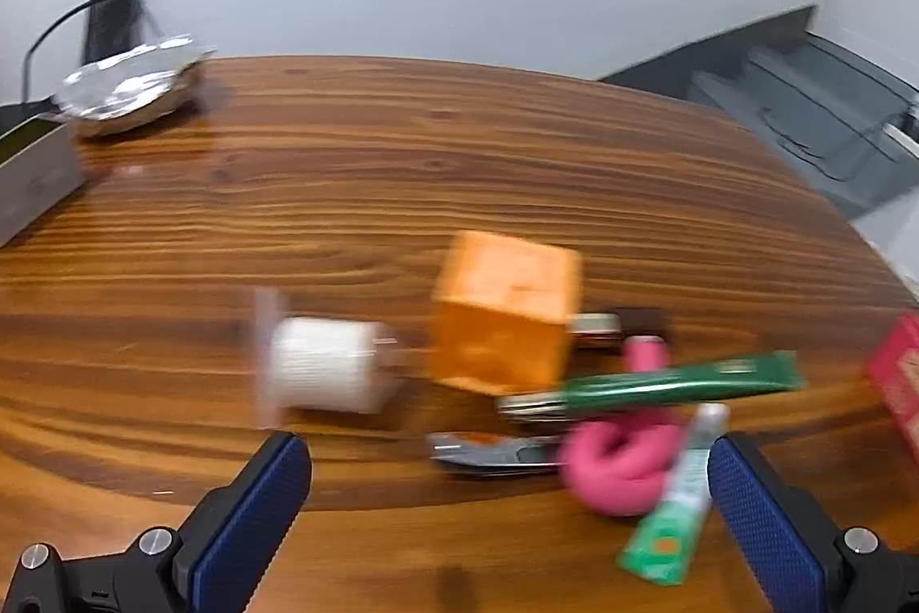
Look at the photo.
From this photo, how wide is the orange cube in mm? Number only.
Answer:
55
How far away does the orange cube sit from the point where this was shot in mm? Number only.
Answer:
207
